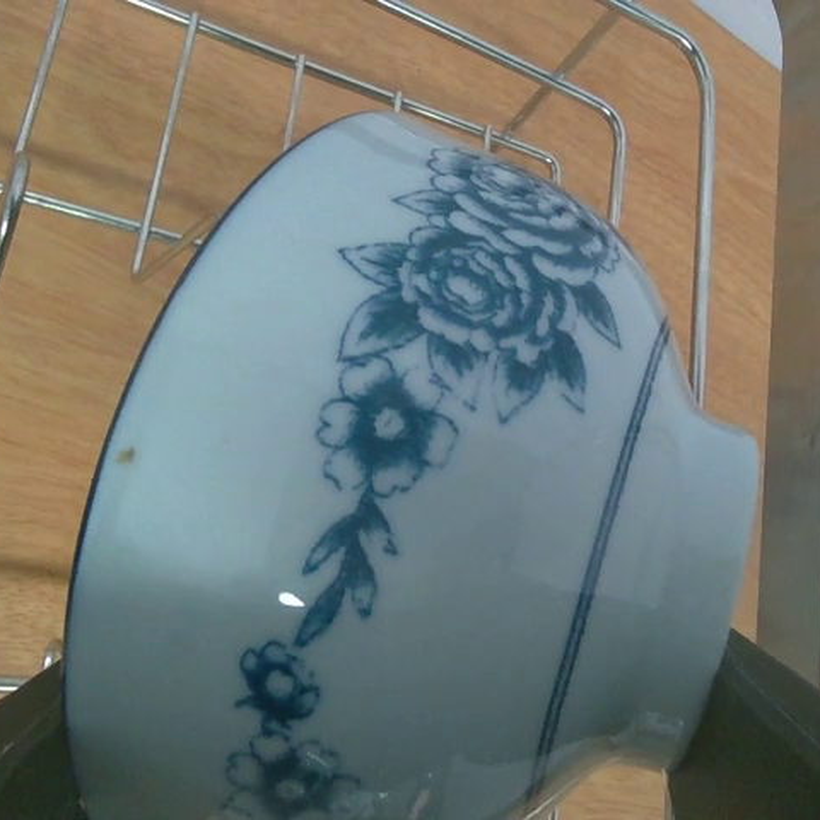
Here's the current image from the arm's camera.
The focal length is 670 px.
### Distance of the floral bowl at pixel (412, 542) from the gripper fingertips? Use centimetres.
3.6

